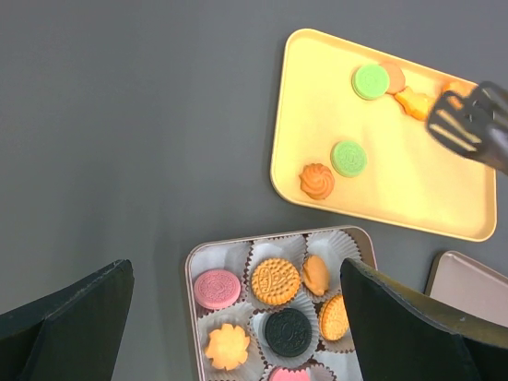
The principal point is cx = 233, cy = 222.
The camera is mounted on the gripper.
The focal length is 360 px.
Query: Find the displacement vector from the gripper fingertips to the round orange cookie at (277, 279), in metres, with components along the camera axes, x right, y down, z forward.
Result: (0.042, 0.036, 0.202)
